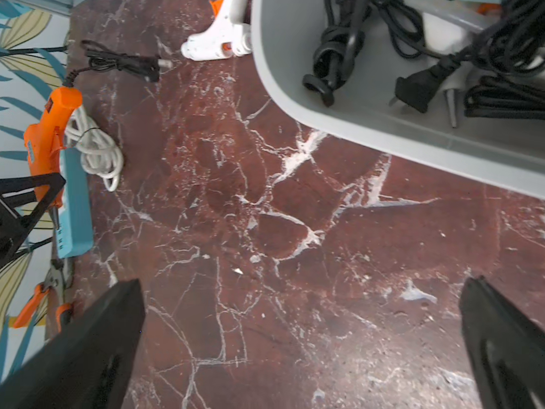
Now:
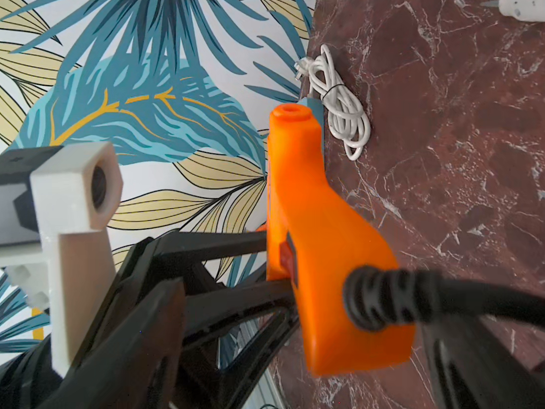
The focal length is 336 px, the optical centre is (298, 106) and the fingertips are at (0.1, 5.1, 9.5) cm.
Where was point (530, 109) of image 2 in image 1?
[209, 114]
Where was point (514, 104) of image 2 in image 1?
[201, 113]
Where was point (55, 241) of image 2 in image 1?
out of view
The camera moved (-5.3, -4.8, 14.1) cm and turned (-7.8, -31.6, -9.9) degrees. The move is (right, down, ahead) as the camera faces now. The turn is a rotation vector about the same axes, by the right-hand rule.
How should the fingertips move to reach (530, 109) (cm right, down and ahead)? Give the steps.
In image 1: (209, 114)
Lens distortion: small
Corrected for the turn = (209, 114) rotated by (7.8, 31.6, 9.9) degrees = (403, 68)
Parallax in x = 403 - 530 = -127 px
Pixels from centre = 403 - 298 = 105 px
Depth = (focal length · move right - pixels from centre · move ahead) / parallax = (336 · (-5.3) - 105 · 14.1) / (-127) = (-1780.8 - 1480.5) / (-127) = -3261.3 / (-127) = 25.7 cm
Right of the camera = (x - centre x) · depth / focal length = (530 - 298) · 25.7 / 336 = 17.7 cm
Down from the camera = (y - centre y) · depth / focal length = (109 - 106) · 25.7 / 336 = 0.2 cm
From the fingertips = (right, down, depth) - fingertips = (17.7, 0.2, 25.7) - (0.1, 5.1, 9.5) = (17.6, -4.9, 16.2) cm
Between the fingers? no
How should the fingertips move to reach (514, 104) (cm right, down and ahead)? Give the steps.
In image 1: (201, 113)
Lens distortion: small
Corrected for the turn = (201, 113) rotated by (7.8, 31.6, 9.9) degrees = (395, 66)
Parallax in x = 395 - 514 = -119 px
Pixels from centre = 395 - 298 = 97 px
Depth = (focal length · move right - pixels from centre · move ahead) / parallax = (336 · (-5.3) - 97 · 14.1) / (-119) = (-1780.8 - 1367.7) / (-119) = -3148.5 / (-119) = 26.5 cm
Right of the camera = (x - centre x) · depth / focal length = (514 - 298) · 26.5 / 336 = 17.0 cm
Down from the camera = (y - centre y) · depth / focal length = (104 - 106) · 26.5 / 336 = -0.2 cm
From the fingertips = (right, down, depth) - fingertips = (17.0, -0.2, 26.5) - (0.1, 5.1, 9.5) = (16.9, -5.3, 17.0) cm
Between the fingers? no
